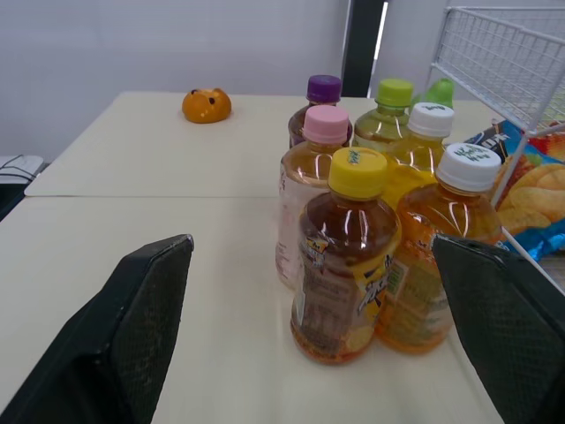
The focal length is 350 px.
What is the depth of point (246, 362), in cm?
26.2
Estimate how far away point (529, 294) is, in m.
0.064
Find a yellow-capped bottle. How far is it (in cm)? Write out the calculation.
Position in the image: (346, 256)
Edge pixels: (300, 251), (391, 259)
Span in pixels = sqrt((391 - 300)^2 + (259 - 251)^2) = 91 px
Real span: about 5.5 cm
Depth = focal length * real span / span in pixels = 350 * 5.5 / 91 = 21.2 cm
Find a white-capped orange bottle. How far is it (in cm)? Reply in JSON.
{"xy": [416, 281], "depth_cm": 21.7}
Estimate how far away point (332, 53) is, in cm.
78.6
